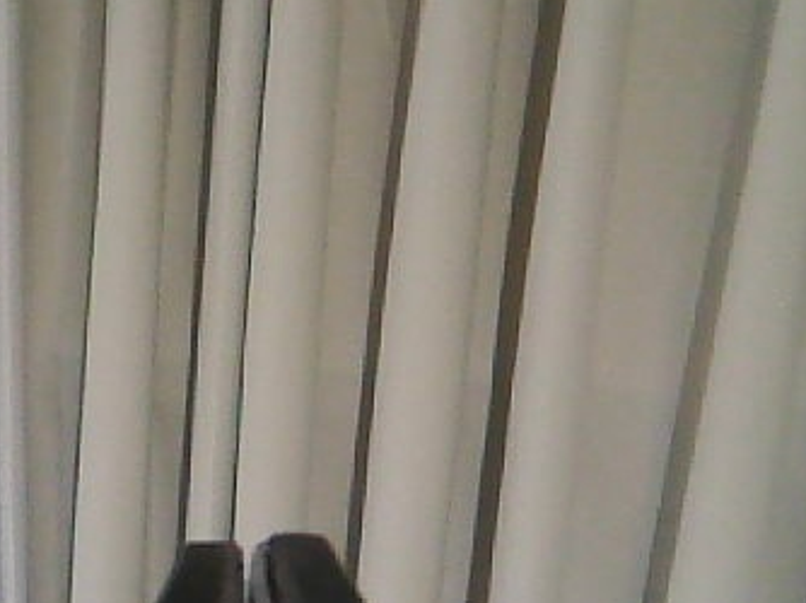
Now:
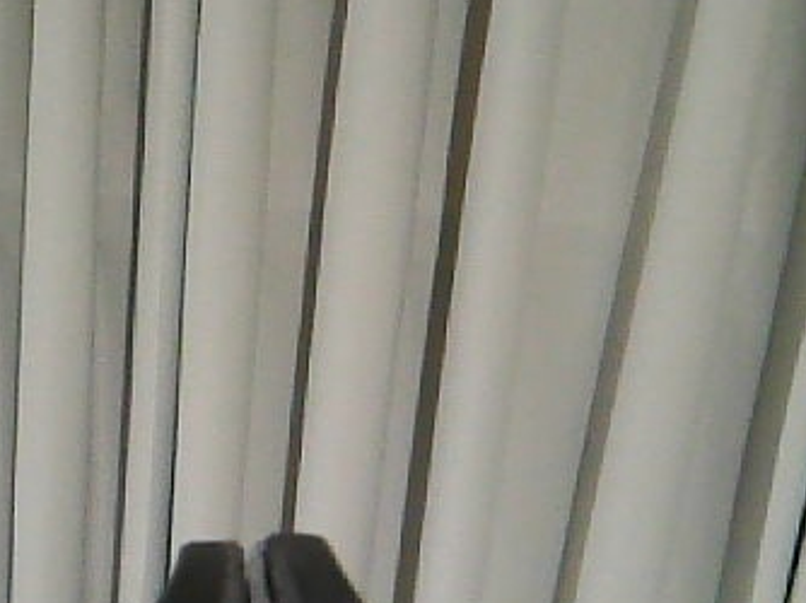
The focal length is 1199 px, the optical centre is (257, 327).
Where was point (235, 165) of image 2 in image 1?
[288, 335]
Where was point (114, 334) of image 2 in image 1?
[168, 492]
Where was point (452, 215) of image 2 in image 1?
[501, 383]
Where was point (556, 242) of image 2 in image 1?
[605, 412]
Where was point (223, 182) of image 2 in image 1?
[276, 351]
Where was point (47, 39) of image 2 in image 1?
[110, 216]
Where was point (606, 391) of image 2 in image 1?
[659, 561]
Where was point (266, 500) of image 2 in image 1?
out of view
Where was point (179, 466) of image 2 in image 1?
out of view
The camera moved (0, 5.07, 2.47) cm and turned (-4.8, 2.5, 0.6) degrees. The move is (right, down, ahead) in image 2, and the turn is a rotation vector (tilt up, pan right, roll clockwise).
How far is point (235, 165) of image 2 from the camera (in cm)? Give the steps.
Same point in image 1: (288, 335)
Lens distortion: small
Without the rotation = (288, 335) rotated by (4.8, -2.5, -0.6) degrees = (235, 234)
Disparity in y = 234 - 165 = 69 px
Pixels from centre = 234 - 327 = -93 px
Depth = (focal length * move down - pixels from centre * move ahead) / disparity = (1199 * 5.07 - (-93) * 2.47) / 69 = (6078.93 - (-229.71)) / 69 = 6308.64 / 69 = 91.4 cm
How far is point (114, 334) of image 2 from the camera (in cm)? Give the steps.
Same point in image 1: (168, 492)
Lens distortion: small
Without the rotation = (168, 492) rotated by (4.8, -2.5, -0.6) degrees = (117, 392)
Disparity in y = 392 - 334 = 58 px
Pixels from centre = 392 - 327 = 65 px
Depth = (focal length * move down - pixels from centre * move ahead) / disparity = (1199 * 5.07 - 65 * 2.47) / 58 = (6078.93 - 160.55) / 58 = 5918.38 / 58 = 102.0 cm
